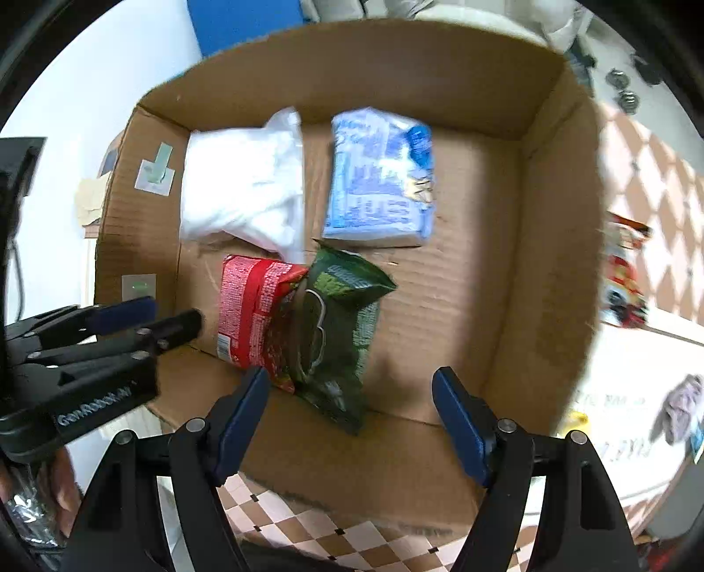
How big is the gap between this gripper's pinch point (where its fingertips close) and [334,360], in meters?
0.040

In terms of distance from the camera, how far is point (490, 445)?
0.063 metres

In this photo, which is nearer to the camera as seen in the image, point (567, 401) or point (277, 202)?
point (567, 401)

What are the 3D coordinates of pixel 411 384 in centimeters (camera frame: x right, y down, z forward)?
(5.0, 6.5, 19.5)

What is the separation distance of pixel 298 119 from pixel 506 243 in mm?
183

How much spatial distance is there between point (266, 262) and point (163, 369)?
5.40 inches

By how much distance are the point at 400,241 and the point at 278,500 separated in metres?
0.318

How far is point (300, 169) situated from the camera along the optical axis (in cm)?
18.0

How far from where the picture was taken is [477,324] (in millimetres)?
179

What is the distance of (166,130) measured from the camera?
0.190 metres

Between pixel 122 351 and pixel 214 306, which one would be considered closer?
pixel 122 351

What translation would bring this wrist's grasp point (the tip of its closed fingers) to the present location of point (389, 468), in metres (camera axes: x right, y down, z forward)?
(0.025, 0.065, 0.008)

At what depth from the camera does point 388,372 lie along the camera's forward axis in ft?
0.653

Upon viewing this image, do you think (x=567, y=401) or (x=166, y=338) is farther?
(x=166, y=338)

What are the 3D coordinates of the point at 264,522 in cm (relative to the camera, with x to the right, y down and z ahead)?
(-11.4, 31.5, 27.1)

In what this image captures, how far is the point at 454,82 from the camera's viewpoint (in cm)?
11.8

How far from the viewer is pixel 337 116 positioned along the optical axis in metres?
0.160

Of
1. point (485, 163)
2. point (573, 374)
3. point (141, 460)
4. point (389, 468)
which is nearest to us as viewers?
point (141, 460)

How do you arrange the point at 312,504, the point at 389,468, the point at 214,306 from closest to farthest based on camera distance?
the point at 312,504, the point at 389,468, the point at 214,306

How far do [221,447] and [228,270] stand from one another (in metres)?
0.166

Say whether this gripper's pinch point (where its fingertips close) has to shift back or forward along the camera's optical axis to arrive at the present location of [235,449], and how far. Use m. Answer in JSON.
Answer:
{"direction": "back", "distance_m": 0.058}

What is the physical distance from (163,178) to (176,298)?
133 millimetres

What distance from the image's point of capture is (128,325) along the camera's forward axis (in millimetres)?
146

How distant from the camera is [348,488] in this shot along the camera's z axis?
4.66 inches

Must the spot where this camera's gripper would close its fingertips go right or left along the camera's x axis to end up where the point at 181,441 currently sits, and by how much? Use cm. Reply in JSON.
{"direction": "left", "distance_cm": 4.9}

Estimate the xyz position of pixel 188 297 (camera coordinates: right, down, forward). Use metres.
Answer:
(-0.169, -0.001, 0.257)

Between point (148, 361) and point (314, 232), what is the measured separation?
0.509ft
